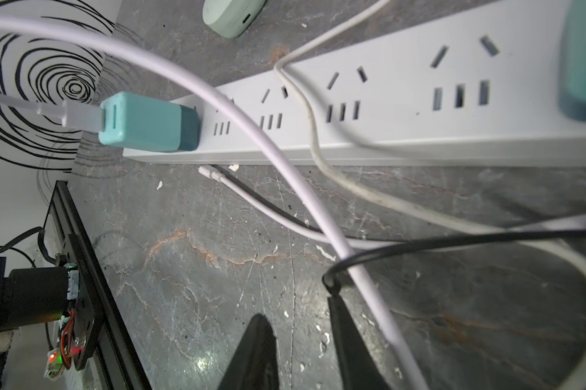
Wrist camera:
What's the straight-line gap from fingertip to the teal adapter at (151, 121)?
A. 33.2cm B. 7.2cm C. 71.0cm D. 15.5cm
D.
